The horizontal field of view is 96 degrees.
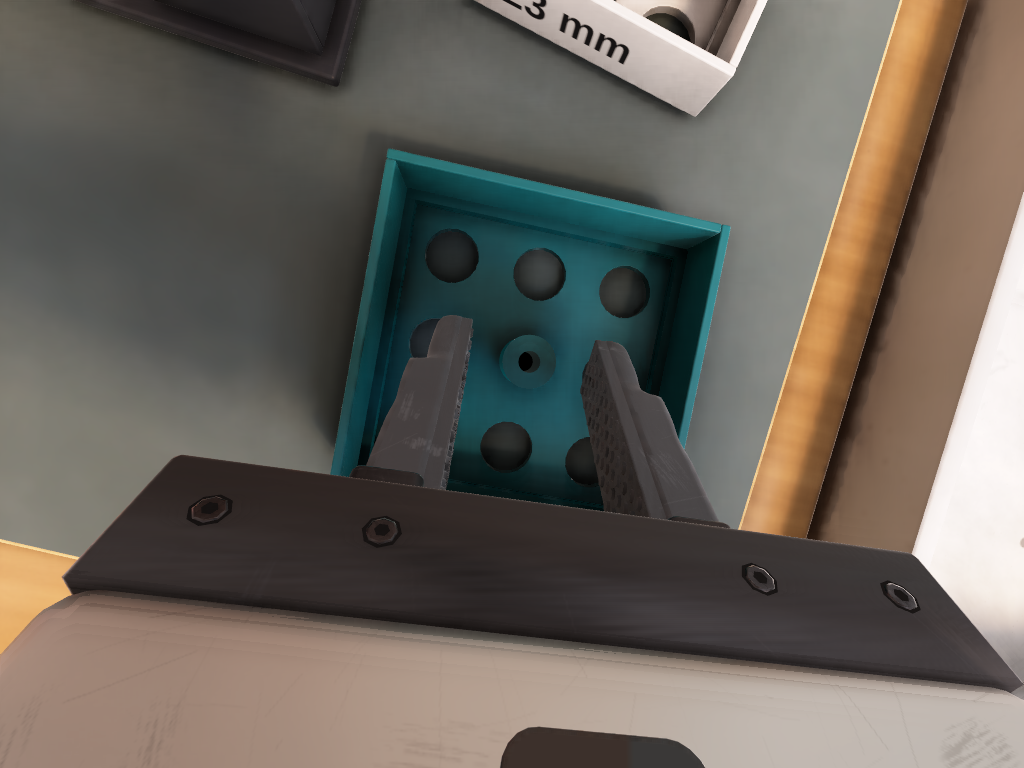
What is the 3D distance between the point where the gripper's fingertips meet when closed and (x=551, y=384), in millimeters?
29

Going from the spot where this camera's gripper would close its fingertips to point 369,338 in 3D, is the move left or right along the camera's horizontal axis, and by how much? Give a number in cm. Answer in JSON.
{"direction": "left", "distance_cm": 5.2}

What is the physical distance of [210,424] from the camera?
0.568ft

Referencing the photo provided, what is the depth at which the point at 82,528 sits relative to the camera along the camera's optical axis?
17.2 centimetres

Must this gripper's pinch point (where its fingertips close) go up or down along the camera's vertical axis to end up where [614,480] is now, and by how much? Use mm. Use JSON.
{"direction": "down", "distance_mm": 32}

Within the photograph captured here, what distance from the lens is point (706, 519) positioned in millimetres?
88

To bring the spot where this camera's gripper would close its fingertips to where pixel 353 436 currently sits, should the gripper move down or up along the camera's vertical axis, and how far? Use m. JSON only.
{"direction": "down", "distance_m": 0.027}

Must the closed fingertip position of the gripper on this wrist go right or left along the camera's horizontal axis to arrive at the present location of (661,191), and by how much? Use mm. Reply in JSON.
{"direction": "right", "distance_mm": 53}

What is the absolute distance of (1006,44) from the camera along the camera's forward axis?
0.18 meters

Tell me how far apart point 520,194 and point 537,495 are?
0.354 feet

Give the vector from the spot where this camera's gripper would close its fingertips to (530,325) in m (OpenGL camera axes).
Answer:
(0.001, 0.013, -0.024)

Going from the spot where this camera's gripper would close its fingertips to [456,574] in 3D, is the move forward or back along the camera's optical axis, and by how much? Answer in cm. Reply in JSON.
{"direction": "back", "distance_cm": 9.7}

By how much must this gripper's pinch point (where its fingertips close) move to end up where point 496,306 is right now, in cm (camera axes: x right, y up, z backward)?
(-1.1, 2.0, -2.2)

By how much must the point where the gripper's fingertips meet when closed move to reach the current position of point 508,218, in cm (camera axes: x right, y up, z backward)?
(-0.7, 5.1, -1.6)

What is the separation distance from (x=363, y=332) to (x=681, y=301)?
0.371 feet

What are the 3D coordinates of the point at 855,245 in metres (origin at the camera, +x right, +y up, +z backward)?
(0.146, 0.059, -0.198)

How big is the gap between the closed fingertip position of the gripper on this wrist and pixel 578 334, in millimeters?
34

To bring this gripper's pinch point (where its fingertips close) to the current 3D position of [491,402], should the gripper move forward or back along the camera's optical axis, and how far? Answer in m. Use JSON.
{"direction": "forward", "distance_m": 0.024}

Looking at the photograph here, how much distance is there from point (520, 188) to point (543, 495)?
0.11 meters

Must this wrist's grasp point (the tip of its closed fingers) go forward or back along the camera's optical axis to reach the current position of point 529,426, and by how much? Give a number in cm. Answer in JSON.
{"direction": "forward", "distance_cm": 2.6}
